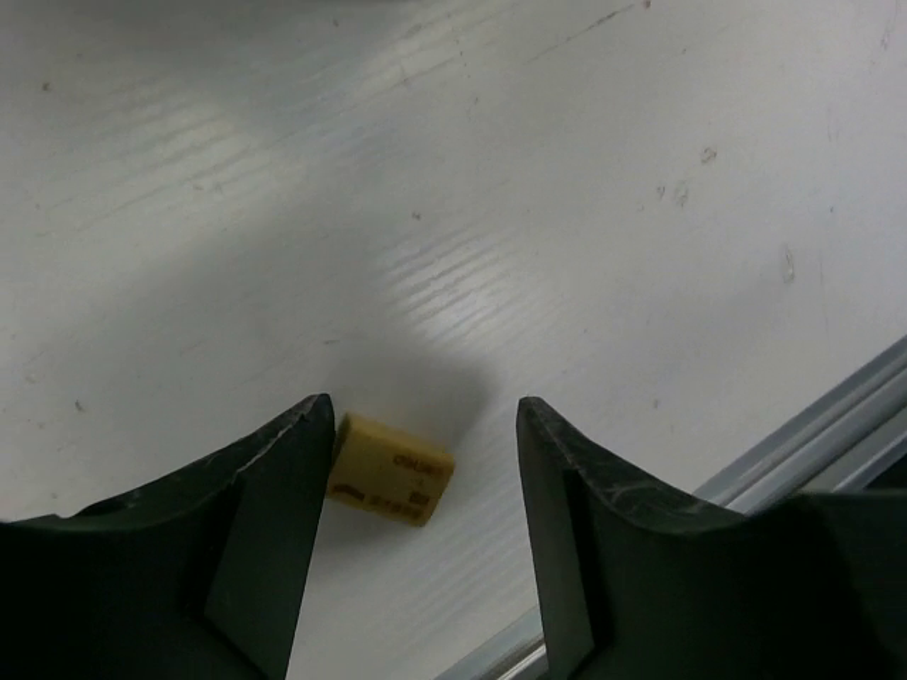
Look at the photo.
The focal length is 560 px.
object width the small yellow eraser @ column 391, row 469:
3.3 cm
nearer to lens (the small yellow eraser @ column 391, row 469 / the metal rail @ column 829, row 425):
the small yellow eraser
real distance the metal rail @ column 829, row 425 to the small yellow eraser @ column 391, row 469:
18.0 cm
